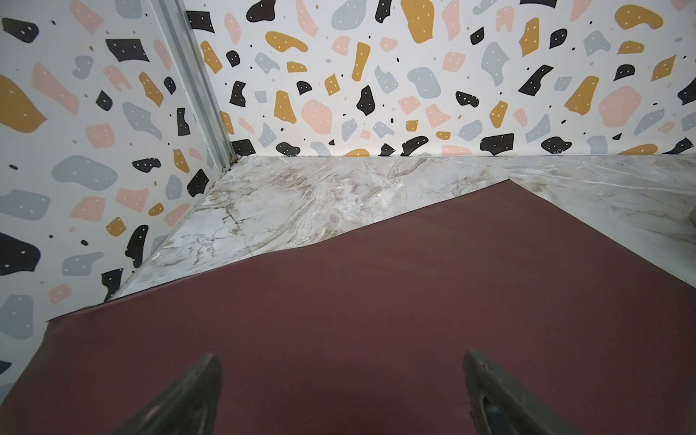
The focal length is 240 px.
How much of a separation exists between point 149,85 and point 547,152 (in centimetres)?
66.9

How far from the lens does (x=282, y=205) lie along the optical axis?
1.142 ft

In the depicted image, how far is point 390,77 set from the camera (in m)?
0.41

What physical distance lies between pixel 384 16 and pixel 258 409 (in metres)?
0.47

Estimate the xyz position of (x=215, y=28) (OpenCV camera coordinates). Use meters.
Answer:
(-0.202, -0.298, 0.385)

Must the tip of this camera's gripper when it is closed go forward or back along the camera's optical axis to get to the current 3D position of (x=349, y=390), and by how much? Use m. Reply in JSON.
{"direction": "forward", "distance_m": 0.080}

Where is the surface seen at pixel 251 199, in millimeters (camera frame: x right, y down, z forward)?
(-137, -41, 364)

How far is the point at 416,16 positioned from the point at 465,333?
0.40 meters

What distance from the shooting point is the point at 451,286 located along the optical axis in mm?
232

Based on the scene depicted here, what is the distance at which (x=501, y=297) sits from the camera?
0.22 m

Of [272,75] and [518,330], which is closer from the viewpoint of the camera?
[518,330]

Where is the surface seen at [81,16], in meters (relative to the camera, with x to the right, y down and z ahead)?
(-0.291, -0.223, 0.273)

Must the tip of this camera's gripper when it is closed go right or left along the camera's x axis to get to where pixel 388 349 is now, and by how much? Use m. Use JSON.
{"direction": "right", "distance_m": 0.037}

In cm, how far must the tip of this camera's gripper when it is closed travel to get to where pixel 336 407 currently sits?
9.6

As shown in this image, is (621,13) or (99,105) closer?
(99,105)

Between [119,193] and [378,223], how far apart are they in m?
0.34

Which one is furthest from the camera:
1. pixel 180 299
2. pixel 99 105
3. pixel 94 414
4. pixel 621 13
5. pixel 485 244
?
pixel 621 13

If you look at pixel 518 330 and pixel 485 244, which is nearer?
pixel 518 330

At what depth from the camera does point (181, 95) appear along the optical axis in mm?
407

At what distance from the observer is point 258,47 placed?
39.7 cm

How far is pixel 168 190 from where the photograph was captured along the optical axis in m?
0.39

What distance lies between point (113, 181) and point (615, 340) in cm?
53.3

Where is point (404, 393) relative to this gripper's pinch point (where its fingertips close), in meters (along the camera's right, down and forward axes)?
(0.043, 0.056, 0.077)

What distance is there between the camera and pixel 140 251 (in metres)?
0.34

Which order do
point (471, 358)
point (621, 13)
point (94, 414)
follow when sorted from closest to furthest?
1. point (471, 358)
2. point (94, 414)
3. point (621, 13)

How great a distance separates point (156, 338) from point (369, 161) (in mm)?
365

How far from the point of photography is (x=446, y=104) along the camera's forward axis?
1.386ft
